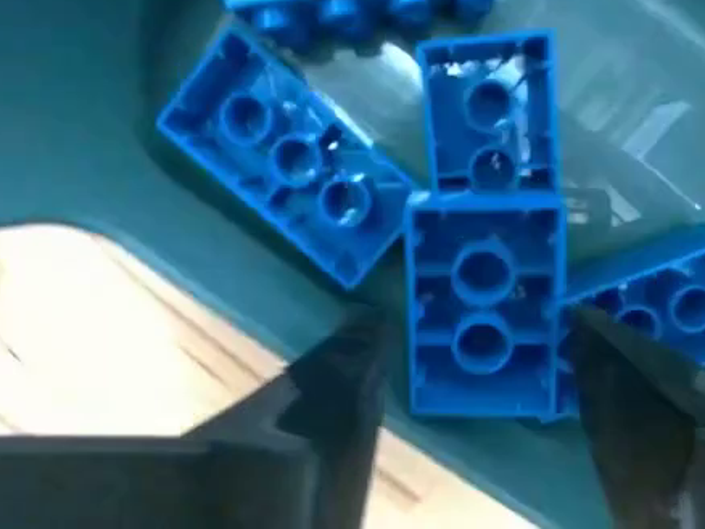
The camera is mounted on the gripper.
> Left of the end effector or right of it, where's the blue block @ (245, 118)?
left
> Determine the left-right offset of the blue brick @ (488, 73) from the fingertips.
0.7 centimetres right
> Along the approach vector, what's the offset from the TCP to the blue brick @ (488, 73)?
4.3 centimetres
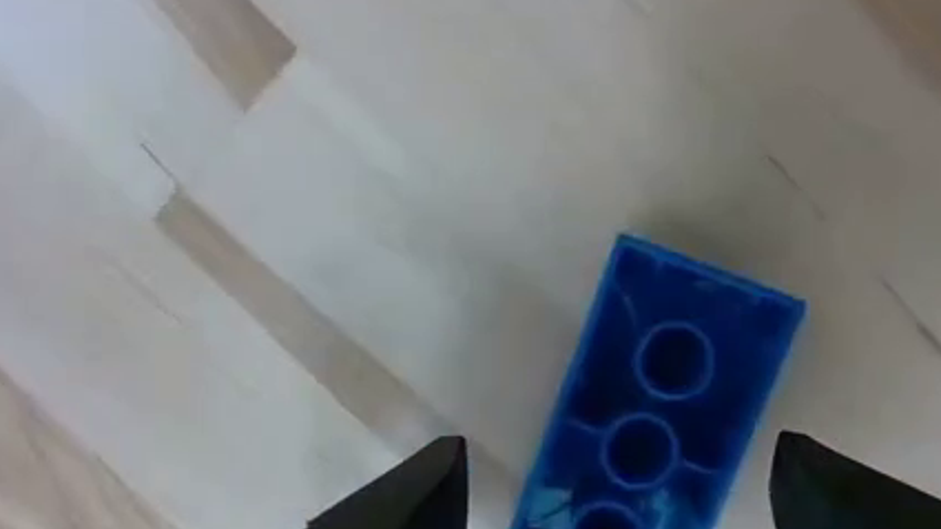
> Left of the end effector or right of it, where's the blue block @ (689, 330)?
right
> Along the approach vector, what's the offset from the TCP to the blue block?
1.4 centimetres
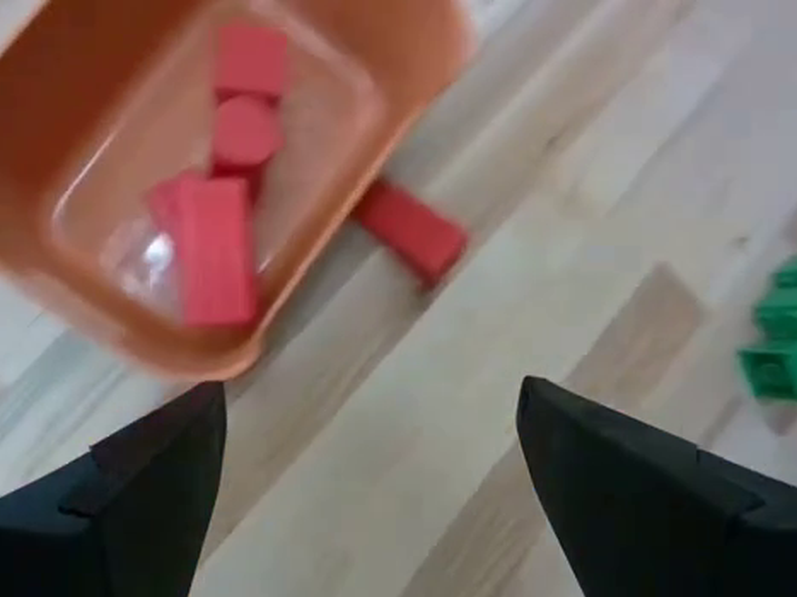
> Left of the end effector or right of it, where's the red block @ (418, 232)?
right
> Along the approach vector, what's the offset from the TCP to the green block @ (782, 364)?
19.0 centimetres
